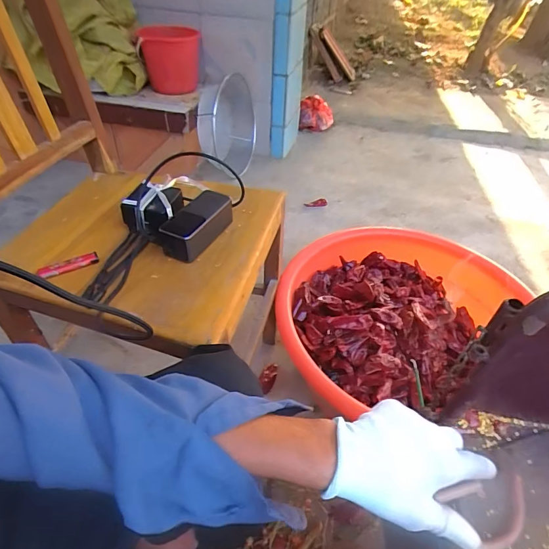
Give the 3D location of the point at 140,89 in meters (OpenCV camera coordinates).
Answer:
(-0.509, -0.701, 1.448)

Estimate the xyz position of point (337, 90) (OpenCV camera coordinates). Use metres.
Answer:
(0.388, -1.137, 2.365)

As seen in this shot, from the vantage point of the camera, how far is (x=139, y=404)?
0.999ft

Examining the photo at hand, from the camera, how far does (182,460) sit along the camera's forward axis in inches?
11.74

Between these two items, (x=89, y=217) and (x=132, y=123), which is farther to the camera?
(x=132, y=123)

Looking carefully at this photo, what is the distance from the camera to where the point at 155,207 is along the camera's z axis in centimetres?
59.7

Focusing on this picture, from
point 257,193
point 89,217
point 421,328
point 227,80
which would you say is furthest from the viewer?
point 227,80

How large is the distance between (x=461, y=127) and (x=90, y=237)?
2.021m

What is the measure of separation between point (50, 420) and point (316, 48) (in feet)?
8.595

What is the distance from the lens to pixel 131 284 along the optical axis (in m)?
0.532

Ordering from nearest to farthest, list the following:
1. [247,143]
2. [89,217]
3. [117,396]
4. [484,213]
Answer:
1. [117,396]
2. [89,217]
3. [484,213]
4. [247,143]

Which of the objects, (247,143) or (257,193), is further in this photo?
(247,143)

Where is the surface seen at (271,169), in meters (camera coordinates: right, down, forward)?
(-0.012, -0.437, 1.592)

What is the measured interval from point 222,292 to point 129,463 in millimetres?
268

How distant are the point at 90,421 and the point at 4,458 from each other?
5.8 cm

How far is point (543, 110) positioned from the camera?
2159 millimetres

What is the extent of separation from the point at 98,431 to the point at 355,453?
204 mm

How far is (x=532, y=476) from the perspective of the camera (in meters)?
0.376

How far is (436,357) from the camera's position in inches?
32.37

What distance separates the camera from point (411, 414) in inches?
13.50

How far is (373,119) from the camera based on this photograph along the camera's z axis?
2061 mm

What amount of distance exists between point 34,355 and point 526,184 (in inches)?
72.02
